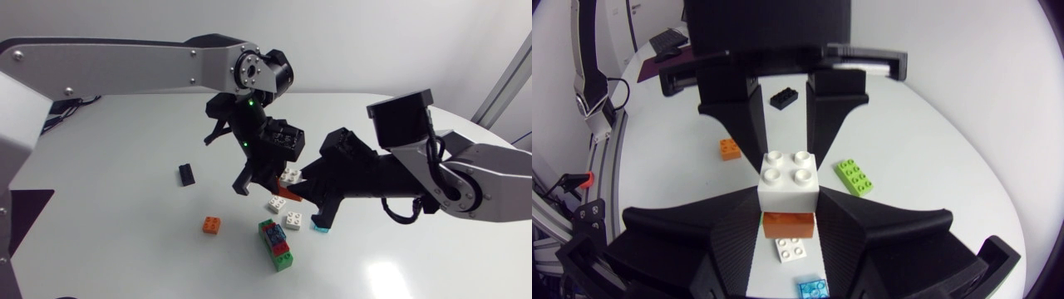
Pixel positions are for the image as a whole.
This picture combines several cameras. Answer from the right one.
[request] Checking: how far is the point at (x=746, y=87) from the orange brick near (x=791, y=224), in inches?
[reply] 3.2in
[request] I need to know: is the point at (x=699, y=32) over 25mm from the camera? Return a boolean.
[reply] true
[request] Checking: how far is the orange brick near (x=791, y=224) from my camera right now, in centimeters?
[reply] 10.4cm
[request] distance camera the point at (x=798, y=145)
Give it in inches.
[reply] 13.4in
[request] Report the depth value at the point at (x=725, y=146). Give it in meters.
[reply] 0.296m
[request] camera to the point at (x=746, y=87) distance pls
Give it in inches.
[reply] 3.8in
